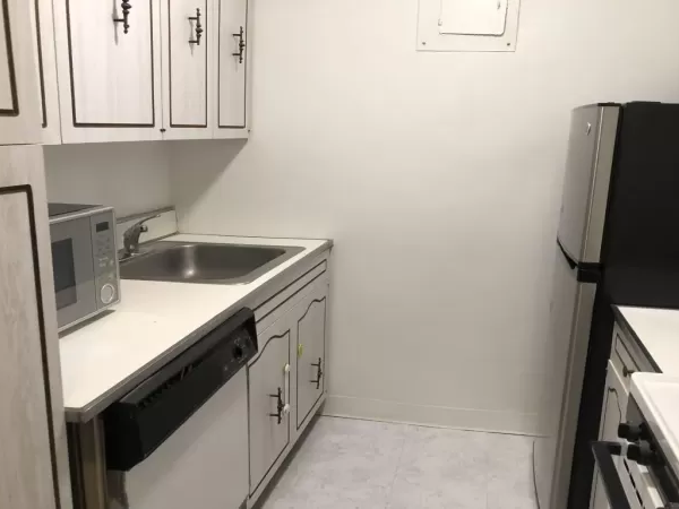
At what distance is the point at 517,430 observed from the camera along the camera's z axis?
283cm

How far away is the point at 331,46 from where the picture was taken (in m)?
2.67

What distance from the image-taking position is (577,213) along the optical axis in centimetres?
190

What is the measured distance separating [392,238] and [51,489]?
6.24ft

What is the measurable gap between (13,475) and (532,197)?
218 cm

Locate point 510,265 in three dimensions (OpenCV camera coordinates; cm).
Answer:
(77, 5, 267)

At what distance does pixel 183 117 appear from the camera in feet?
7.15

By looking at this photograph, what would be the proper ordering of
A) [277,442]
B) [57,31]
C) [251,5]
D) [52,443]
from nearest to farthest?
1. [52,443]
2. [57,31]
3. [277,442]
4. [251,5]

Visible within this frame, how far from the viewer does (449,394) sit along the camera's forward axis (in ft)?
9.43

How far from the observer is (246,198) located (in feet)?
9.48

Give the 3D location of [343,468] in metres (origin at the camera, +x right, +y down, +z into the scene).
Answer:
(0.02, 0.91, 2.56)

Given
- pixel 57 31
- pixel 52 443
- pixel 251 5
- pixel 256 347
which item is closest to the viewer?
pixel 52 443

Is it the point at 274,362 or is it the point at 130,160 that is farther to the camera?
the point at 130,160

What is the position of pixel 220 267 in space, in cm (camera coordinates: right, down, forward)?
(-53, 6, 273)

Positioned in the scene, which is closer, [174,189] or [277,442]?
[277,442]

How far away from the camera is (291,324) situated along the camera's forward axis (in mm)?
2354

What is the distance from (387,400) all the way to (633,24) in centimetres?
199

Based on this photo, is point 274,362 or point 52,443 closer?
point 52,443

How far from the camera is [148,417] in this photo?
1.31 m

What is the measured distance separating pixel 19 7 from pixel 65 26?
2.11 feet

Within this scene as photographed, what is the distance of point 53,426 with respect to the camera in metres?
1.10

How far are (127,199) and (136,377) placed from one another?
1435 mm

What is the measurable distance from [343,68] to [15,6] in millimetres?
1881
